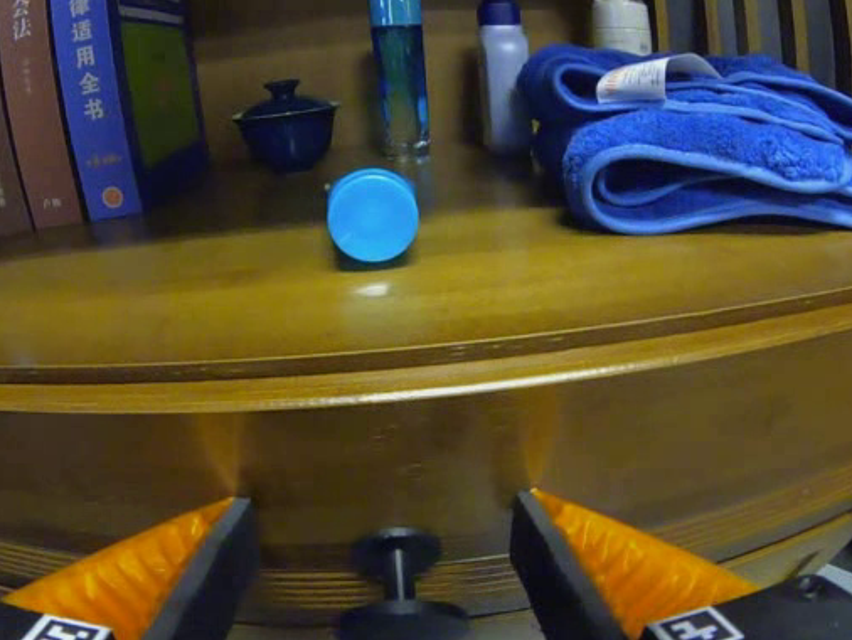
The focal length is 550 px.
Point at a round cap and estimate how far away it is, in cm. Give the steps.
Pixel: (371, 196)
Edge pixels: (327, 215), (418, 215)
Size in pixels = 418 − 327 = 91 px
Physical size ≈ 3.0 cm
Distance = focal length × physical size / size in pixels = 550 × 3.0 / 91 = 18.1 cm
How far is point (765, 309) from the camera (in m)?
0.130
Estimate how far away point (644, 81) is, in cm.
18.4
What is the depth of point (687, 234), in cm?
18.9
